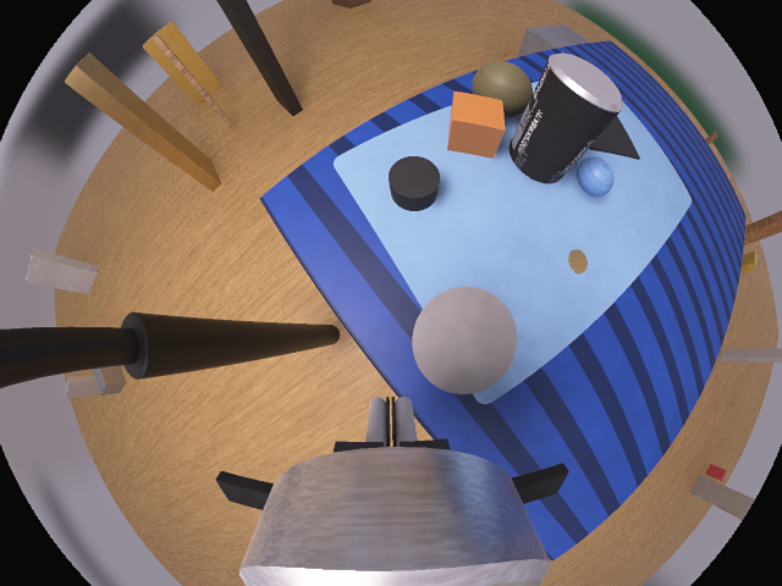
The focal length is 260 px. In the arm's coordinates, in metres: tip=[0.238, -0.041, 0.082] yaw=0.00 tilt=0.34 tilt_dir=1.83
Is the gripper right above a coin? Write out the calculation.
Coin: pixel (578, 261)
Where the gripper would land: (398, 380)
Offset right in the picture ≈ 0.175 m
Offset up in the picture ≈ 0.098 m
Picture right, in the arm's axes = (cos(yaw), sin(yaw)) = (cos(0.00), sin(0.00)) = (1.000, 0.000)
Picture up, in the arm's axes = (-sin(yaw), cos(yaw)) = (0.000, 1.000)
Move = offset right * picture right + offset up * picture up = 0.175 * (1.000, 0.000) + 0.098 * (0.000, 1.000) = (0.175, 0.098) m
New position = tip + move = (0.238, -0.041) + (0.175, 0.098) = (0.413, 0.057) m
Distance to move = sqrt(0.175^2 + 0.098^2) = 0.201 m
Lined up (within 0.02 m)? 0.201 >= 0.02, so no
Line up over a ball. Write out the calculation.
Ball: pixel (595, 176)
Where the gripper would land: (398, 380)
Offset right in the picture ≈ 0.197 m
Offset up in the picture ≈ 0.176 m
Picture right, in the arm's axes = (cos(yaw), sin(yaw)) = (cos(0.00), sin(0.00)) = (1.000, 0.000)
Picture up, in the arm's axes = (-sin(yaw), cos(yaw)) = (0.000, 1.000)
Move = offset right * picture right + offset up * picture up = 0.197 * (1.000, 0.000) + 0.176 * (0.000, 1.000) = (0.197, 0.176) m
New position = tip + move = (0.238, -0.041) + (0.197, 0.176) = (0.435, 0.135) m
Distance to move = sqrt(0.197^2 + 0.176^2) = 0.264 m
Lined up already (within 0.02 m)? 0.264 >= 0.02, so no
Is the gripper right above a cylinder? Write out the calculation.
Cylinder: pixel (414, 183)
Where the gripper would land: (398, 380)
Offset right in the picture ≈ 0.018 m
Offset up in the picture ≈ 0.159 m
Picture right, in the arm's axes = (cos(yaw), sin(yaw)) = (cos(0.00), sin(0.00)) = (1.000, 0.000)
Picture up, in the arm's axes = (-sin(yaw), cos(yaw)) = (0.000, 1.000)
Move = offset right * picture right + offset up * picture up = 0.018 * (1.000, 0.000) + 0.159 * (0.000, 1.000) = (0.018, 0.159) m
New position = tip + move = (0.238, -0.041) + (0.018, 0.159) = (0.256, 0.118) m
Distance to move = sqrt(0.018^2 + 0.159^2) = 0.160 m
Lined up (within 0.02 m)? 0.160 >= 0.02, so no
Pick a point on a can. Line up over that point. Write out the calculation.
Can: pixel (563, 117)
Where the gripper would land: (398, 380)
Offset right in the picture ≈ 0.130 m
Offset up in the picture ≈ 0.186 m
Picture right, in the arm's axes = (cos(yaw), sin(yaw)) = (cos(0.00), sin(0.00)) = (1.000, 0.000)
Picture up, in the arm's axes = (-sin(yaw), cos(yaw)) = (0.000, 1.000)
Move = offset right * picture right + offset up * picture up = 0.130 * (1.000, 0.000) + 0.186 * (0.000, 1.000) = (0.130, 0.186) m
New position = tip + move = (0.238, -0.041) + (0.130, 0.186) = (0.368, 0.145) m
Distance to move = sqrt(0.130^2 + 0.186^2) = 0.227 m
Lined up already (within 0.02 m)? 0.227 >= 0.02, so no
